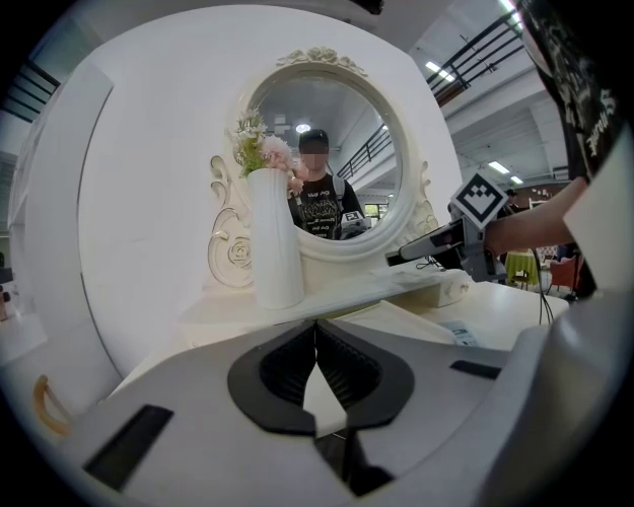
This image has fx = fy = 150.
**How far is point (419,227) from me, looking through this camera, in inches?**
15.8 in

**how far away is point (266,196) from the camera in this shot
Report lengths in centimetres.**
23.6 cm

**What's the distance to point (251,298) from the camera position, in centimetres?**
29.3 cm

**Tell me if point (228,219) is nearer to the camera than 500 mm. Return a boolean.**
true

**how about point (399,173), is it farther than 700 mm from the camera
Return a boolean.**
false

